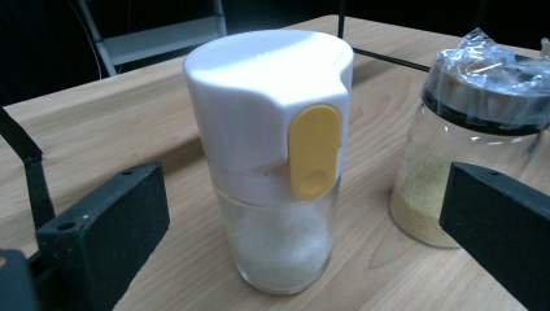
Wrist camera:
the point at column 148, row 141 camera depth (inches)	11
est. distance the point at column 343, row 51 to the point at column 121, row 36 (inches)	71
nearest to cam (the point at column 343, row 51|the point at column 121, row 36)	point at column 343, row 51
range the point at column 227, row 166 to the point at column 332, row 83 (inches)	2
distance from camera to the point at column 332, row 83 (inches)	3
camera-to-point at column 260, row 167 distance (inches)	4
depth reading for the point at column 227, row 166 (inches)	4
